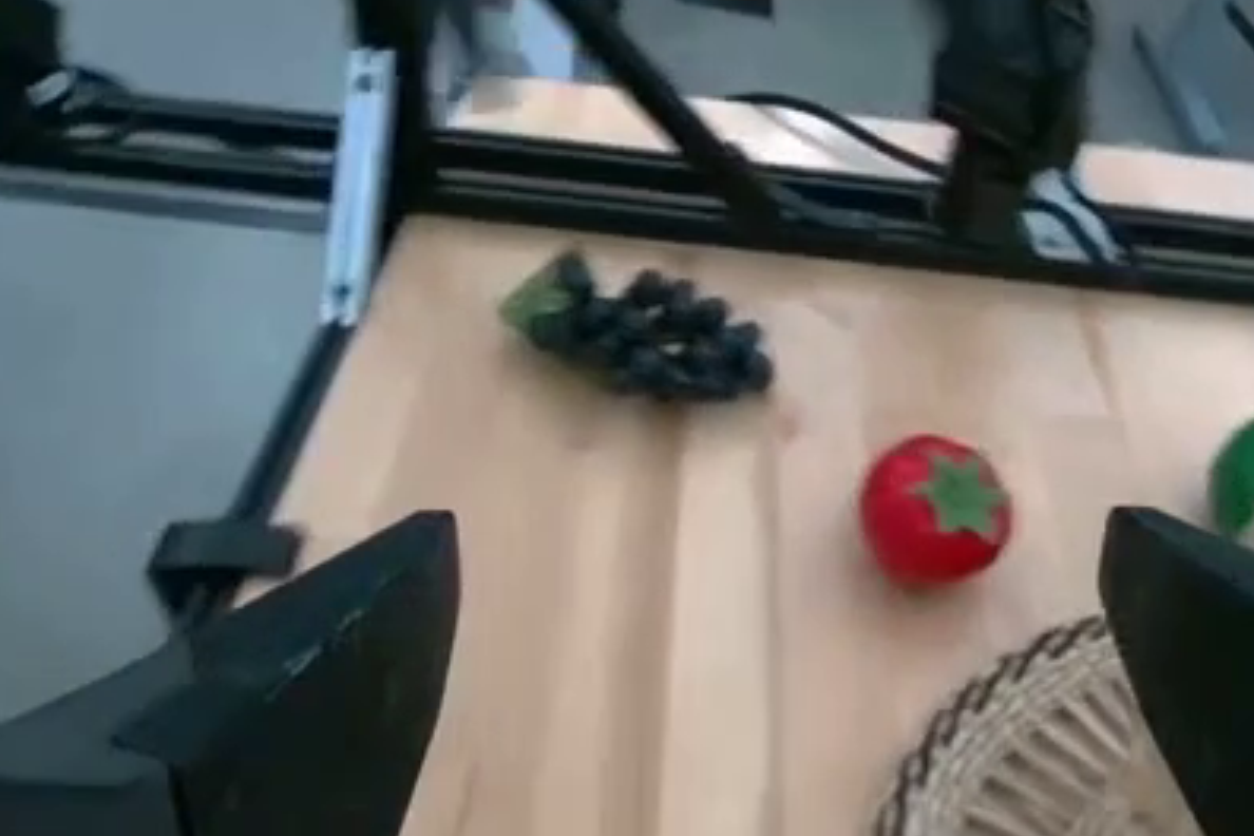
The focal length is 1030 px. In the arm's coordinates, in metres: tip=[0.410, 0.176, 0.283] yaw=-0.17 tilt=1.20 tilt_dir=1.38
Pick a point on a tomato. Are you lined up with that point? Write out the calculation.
Tomato: at (935, 508)
Going straight down, the gripper lands: below the image
Gap right in the image ≈ 0.110 m
Gap up in the image ≈ 0.211 m
Image right, in the arm's axes = (cos(yaw), sin(yaw)) = (cos(-0.17), sin(-0.17)) = (0.986, -0.169)
Image up, in the arm's axes = (-sin(yaw), cos(yaw)) = (0.169, 0.986)
Move = gap right * image right + gap up * image up = 0.110 * (0.986, -0.169) + 0.211 * (0.169, 0.986) = (0.144, 0.189) m
Target = tip + move = (0.410, 0.176) + (0.144, 0.189) = (0.554, 0.365) m
Length of the move = sqrt(0.144^2 + 0.189^2) = 0.238 m
Lined up (within 0.02 m)? 0.238 >= 0.02, so no
